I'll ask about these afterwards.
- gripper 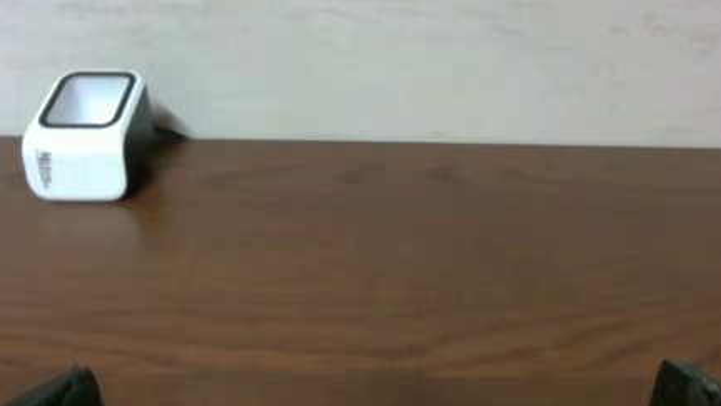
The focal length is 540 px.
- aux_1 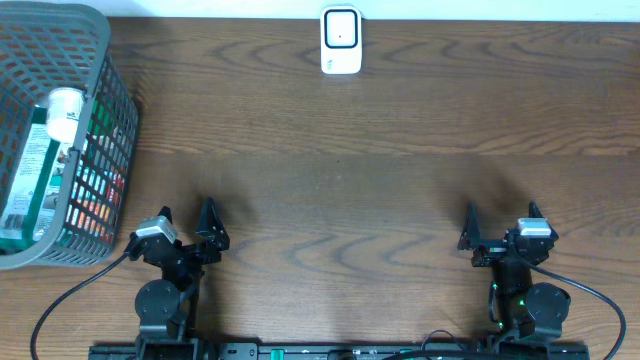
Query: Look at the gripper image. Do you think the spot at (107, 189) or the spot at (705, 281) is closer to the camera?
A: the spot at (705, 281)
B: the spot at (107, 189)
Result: A
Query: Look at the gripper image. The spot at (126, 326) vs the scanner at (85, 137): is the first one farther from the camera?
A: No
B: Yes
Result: A
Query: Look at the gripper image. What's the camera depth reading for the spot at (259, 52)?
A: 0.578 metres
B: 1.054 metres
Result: A
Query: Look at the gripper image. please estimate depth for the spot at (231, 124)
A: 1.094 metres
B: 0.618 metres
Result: B
